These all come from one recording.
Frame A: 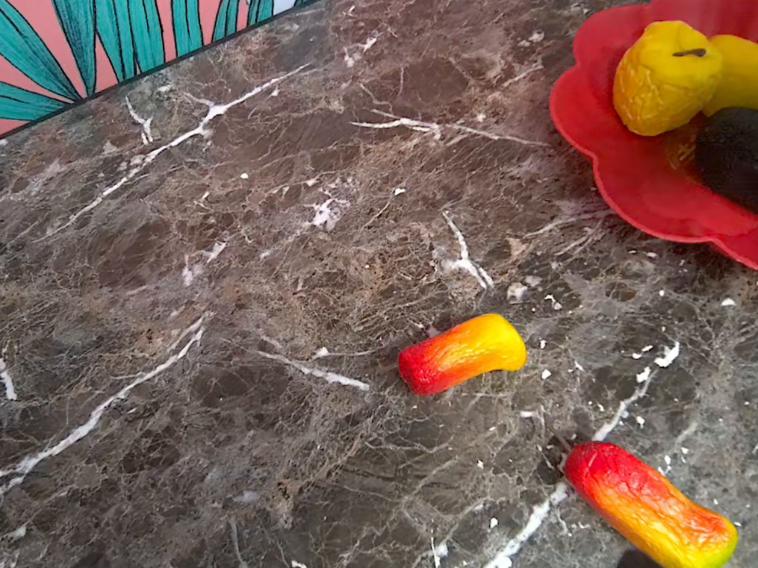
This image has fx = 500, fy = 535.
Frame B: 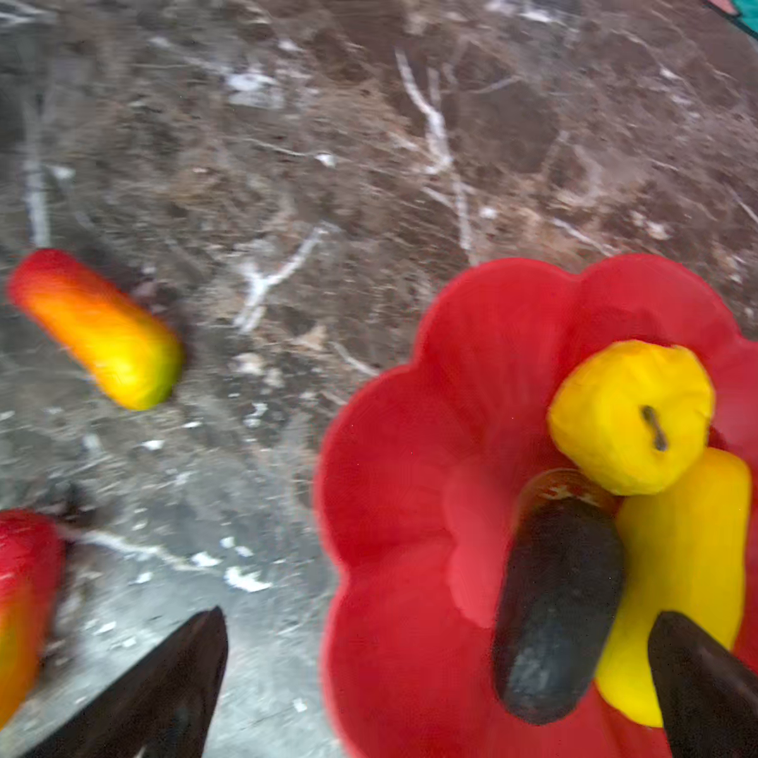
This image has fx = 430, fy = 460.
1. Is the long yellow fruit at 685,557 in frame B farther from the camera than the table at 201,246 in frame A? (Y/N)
N
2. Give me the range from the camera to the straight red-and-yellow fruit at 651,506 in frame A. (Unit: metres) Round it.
0.26 m
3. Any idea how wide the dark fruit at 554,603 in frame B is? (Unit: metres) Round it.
0.05 m
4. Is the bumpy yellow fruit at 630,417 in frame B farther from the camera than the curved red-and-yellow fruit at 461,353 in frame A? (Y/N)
N
